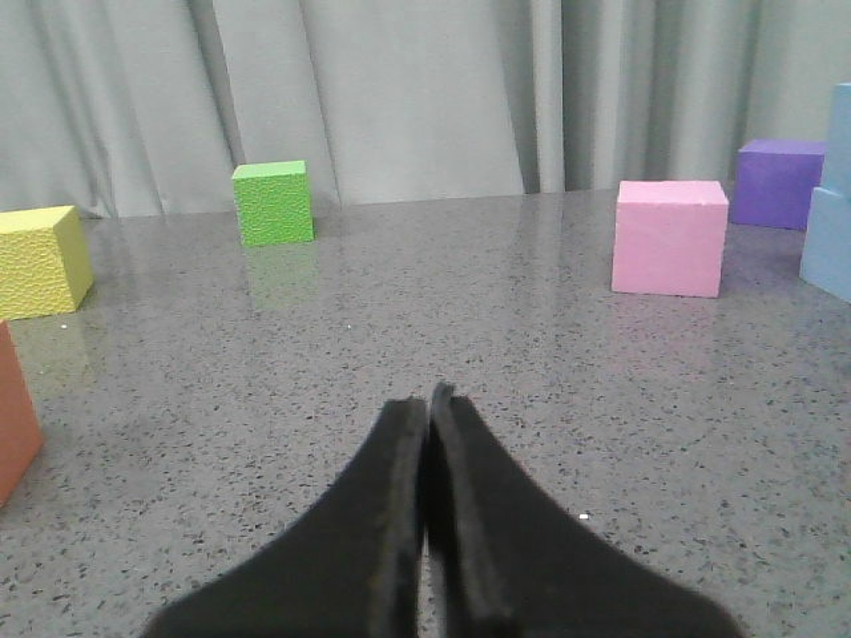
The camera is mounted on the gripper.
Prompt: If the picture were rotated 270 degrees clockwise, would the green cube near column 273, row 193 appear below or above the purple cube near column 778, row 173?
Response: Below

Prompt: Which half of the photo would a careless crop have to discard to lose the green cube near column 273, row 193, left or right?
Response: Left

